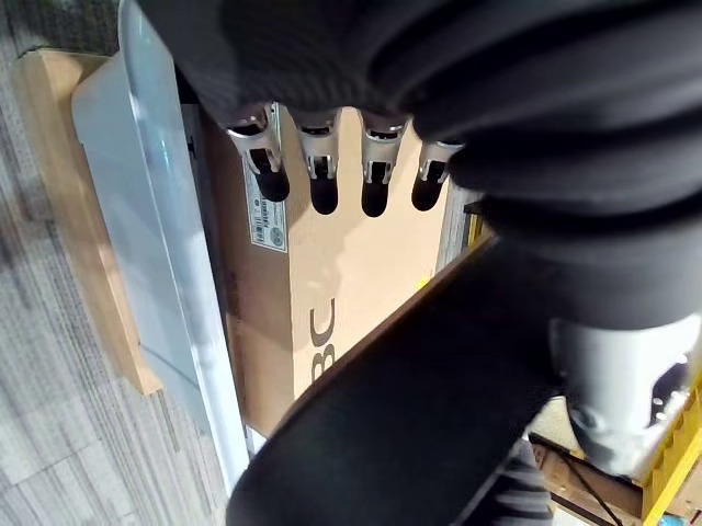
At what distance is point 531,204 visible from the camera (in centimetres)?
6.1

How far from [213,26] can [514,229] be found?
0.070m

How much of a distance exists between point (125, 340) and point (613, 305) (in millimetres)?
690

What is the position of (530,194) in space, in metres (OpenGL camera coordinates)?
(0.029, 0.015, -0.058)

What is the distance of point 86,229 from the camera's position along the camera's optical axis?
0.531 metres

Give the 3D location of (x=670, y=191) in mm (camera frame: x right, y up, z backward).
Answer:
(45, 13, -49)

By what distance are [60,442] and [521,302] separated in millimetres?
907

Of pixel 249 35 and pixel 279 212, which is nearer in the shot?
pixel 249 35

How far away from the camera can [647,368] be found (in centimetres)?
7.7

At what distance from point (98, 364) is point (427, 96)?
0.849 metres

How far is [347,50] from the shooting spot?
6.1 centimetres

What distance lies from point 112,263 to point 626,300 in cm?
62.6

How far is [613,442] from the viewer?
0.308 feet

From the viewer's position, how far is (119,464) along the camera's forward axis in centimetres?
78.2

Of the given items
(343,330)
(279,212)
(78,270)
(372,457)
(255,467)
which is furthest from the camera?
(78,270)

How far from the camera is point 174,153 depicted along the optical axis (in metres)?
0.262

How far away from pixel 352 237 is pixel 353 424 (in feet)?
0.891

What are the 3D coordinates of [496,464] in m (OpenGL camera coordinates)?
(0.036, -0.046, -0.087)

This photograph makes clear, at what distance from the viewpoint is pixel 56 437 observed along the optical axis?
667mm

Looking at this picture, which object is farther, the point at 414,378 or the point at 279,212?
the point at 279,212

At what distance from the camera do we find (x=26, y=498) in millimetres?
649

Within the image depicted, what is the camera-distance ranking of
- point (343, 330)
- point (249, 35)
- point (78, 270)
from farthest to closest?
point (78, 270), point (343, 330), point (249, 35)

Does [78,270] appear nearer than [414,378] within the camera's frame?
No
